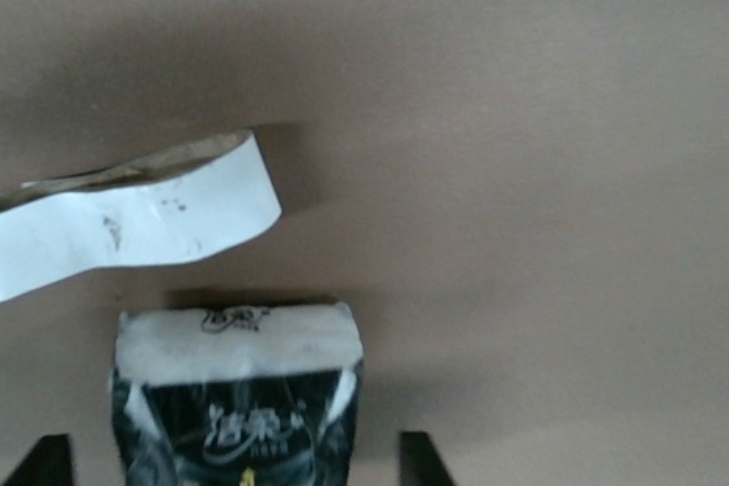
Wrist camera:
quick one: does the curled white strip move right or left to get to the black wrapper?
A) left B) right
B)
Up or down in the image: which way must the black wrapper move to reach the curled white strip?
A) up B) down
A)
